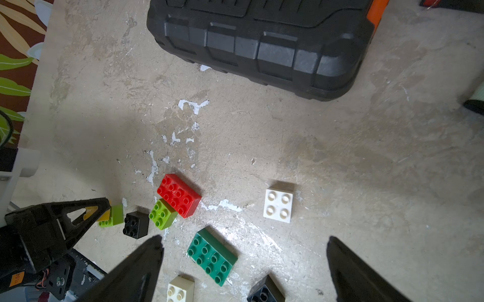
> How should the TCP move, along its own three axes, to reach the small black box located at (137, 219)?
170 mm to the left / 129 mm down / 136 mm forward
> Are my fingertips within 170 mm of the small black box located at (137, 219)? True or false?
false
